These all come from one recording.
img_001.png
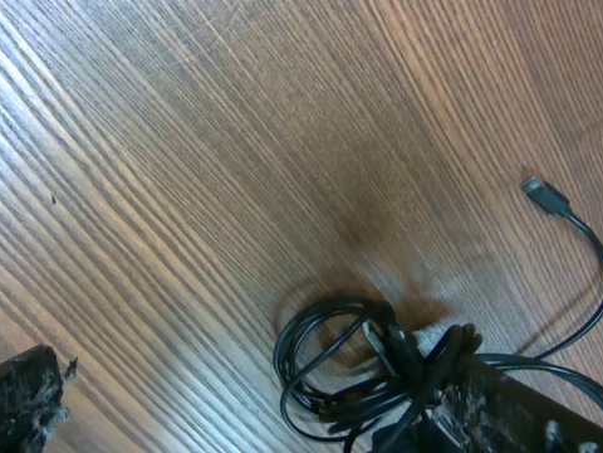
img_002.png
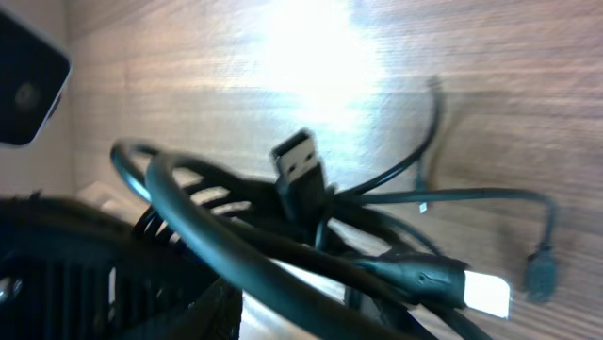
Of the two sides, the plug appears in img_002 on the right.
